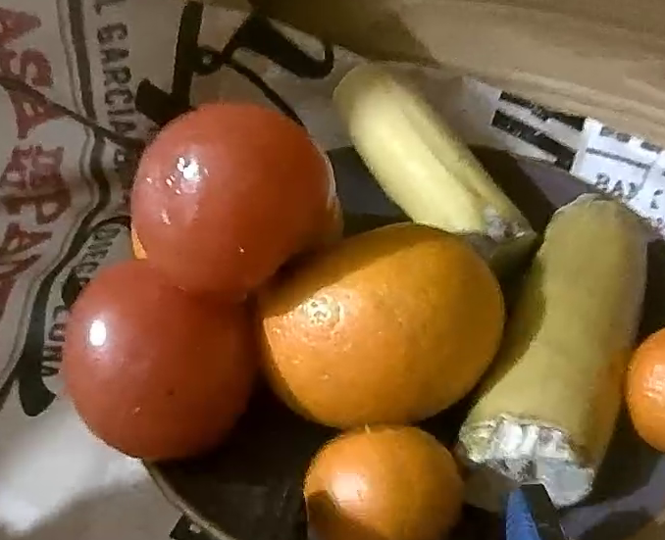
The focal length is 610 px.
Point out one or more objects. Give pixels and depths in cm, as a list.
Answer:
- small mandarin (386, 493): 11.6 cm
- dark plate (636, 494): 12.8 cm

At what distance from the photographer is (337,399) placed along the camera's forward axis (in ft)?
0.444

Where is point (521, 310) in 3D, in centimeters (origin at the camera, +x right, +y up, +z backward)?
(5.0, -1.0, -15.5)

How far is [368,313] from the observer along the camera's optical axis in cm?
13.1

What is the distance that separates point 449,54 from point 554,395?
0.198 metres

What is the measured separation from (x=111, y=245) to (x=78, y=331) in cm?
12.2

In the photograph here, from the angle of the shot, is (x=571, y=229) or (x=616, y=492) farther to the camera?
(x=571, y=229)

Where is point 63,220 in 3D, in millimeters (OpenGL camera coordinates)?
(-129, 27, -271)

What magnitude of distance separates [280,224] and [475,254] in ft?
0.164

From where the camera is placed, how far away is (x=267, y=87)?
0.834 ft

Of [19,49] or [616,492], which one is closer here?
[616,492]

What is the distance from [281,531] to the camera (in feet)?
0.320

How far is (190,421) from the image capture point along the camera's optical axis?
0.133 metres

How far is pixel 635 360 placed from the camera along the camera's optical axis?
0.462 feet

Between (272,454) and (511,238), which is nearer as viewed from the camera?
(272,454)

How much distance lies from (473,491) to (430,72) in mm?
191

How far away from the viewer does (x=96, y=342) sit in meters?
0.131

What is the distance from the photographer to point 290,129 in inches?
5.18
